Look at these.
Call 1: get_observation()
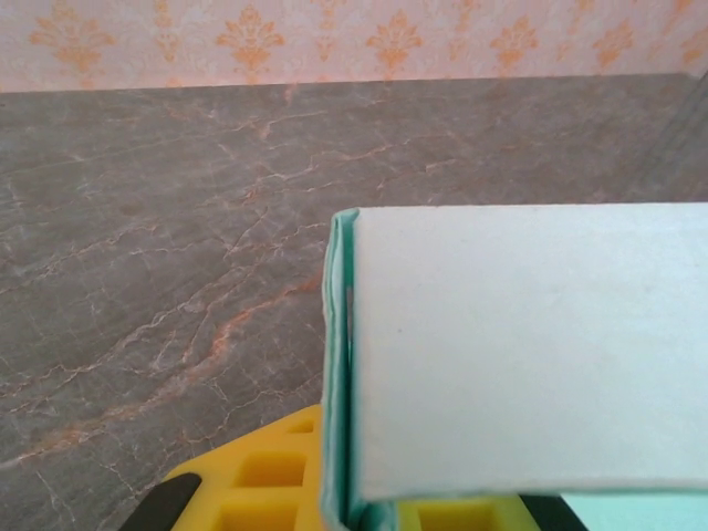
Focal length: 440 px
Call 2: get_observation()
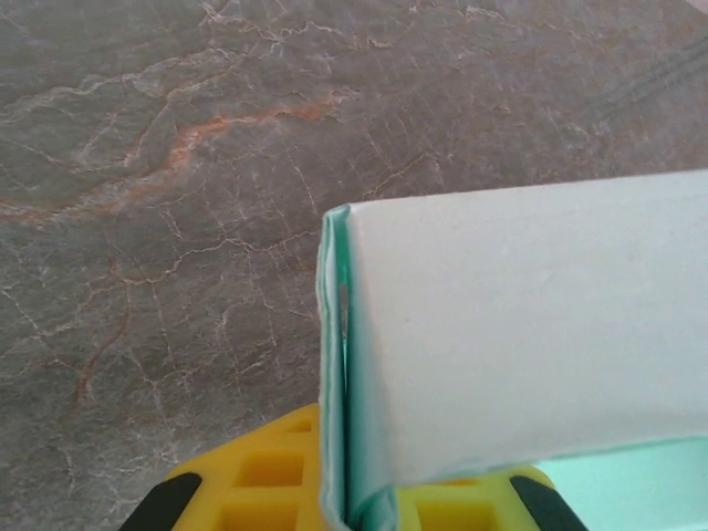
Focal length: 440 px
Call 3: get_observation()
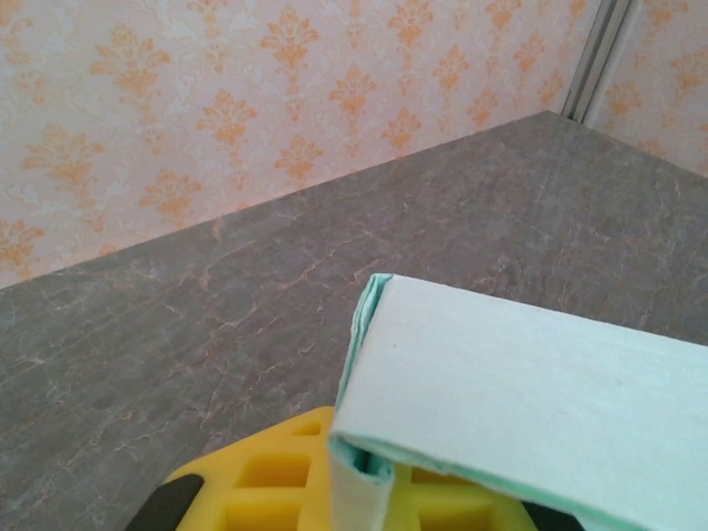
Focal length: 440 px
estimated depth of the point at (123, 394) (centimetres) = 30.8
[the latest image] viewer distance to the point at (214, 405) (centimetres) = 30.3
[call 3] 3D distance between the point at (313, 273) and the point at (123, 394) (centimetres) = 18.1
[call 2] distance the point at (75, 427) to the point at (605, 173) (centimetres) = 35.1
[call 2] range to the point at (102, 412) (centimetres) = 12.9
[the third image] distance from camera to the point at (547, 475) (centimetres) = 5.2
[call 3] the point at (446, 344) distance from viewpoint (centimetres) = 6.3
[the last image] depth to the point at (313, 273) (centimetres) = 40.3
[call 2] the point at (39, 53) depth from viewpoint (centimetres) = 14.2
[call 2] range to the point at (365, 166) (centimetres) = 20.3
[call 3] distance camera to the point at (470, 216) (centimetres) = 47.3
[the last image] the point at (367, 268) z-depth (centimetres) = 40.9
